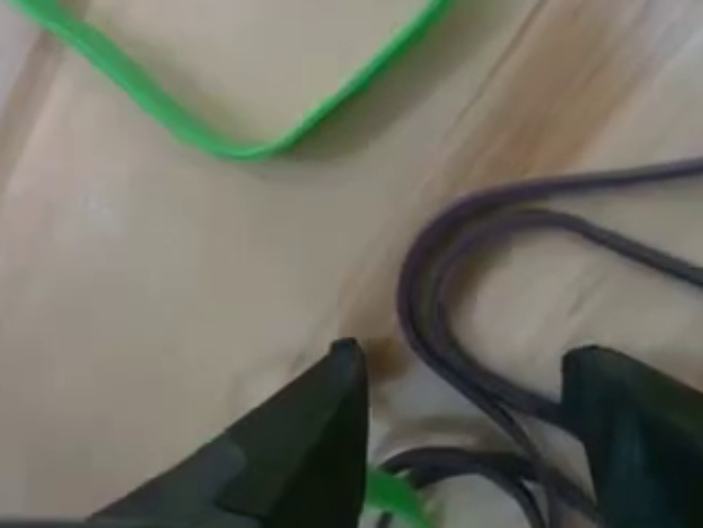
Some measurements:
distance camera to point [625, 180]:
9 cm
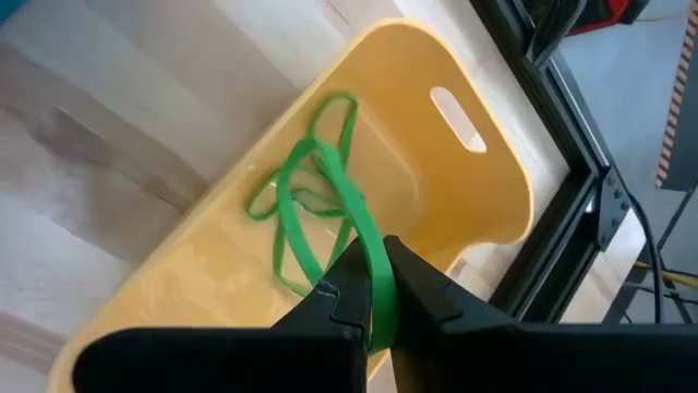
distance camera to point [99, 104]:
17 cm
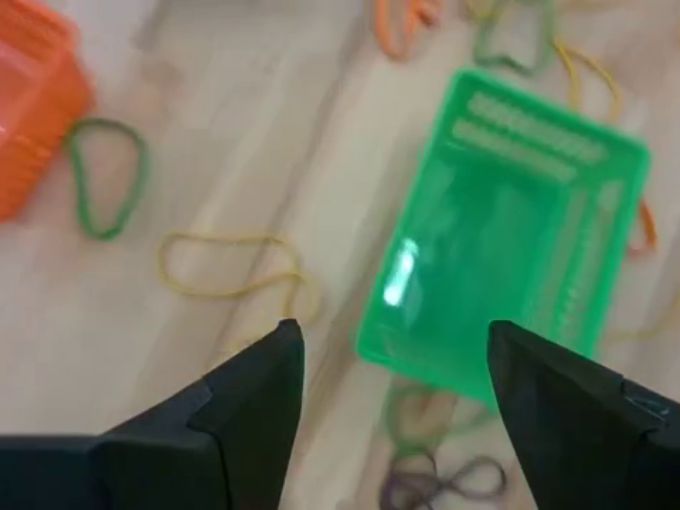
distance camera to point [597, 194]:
25 cm
